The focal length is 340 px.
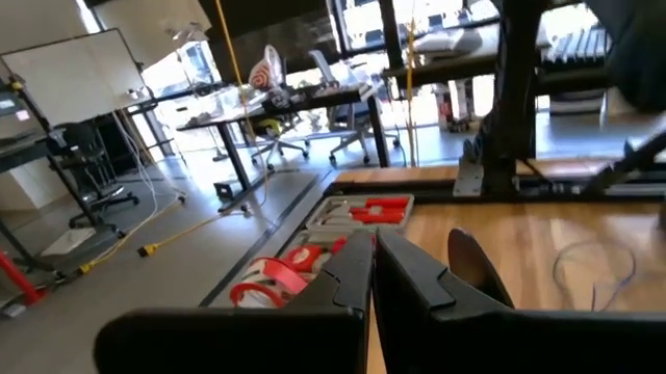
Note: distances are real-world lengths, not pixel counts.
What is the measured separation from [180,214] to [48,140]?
128.0 centimetres

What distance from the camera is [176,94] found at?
444.6 cm

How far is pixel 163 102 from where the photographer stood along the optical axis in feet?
15.308

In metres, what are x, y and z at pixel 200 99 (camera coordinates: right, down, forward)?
(-1.173, -0.789, 2.894)

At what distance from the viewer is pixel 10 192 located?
403.9cm

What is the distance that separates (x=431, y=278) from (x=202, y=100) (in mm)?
3154

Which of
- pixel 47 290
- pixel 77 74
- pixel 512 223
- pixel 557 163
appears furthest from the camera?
pixel 77 74

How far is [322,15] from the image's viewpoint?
3416 millimetres

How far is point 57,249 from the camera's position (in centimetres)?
309.6

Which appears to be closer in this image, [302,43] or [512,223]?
[512,223]

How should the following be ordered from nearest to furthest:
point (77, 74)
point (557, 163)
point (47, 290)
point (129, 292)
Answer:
point (557, 163) → point (129, 292) → point (47, 290) → point (77, 74)

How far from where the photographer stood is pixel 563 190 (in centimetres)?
60.3

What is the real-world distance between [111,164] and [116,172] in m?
0.187

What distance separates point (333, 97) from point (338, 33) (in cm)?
159.4

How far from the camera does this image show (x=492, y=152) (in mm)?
585

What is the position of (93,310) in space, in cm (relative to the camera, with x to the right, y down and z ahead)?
(-164.1, 81.1, 224.7)

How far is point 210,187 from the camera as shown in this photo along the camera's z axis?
151.52 inches

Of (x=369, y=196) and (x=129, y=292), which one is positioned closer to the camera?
(x=369, y=196)

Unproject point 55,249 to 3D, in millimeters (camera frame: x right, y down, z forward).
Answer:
(-2619, 557, 3105)

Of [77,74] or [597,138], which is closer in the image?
[597,138]

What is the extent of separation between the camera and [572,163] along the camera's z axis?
0.680 metres

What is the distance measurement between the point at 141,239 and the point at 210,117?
1.346 m

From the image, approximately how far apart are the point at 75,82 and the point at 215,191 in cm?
197.4
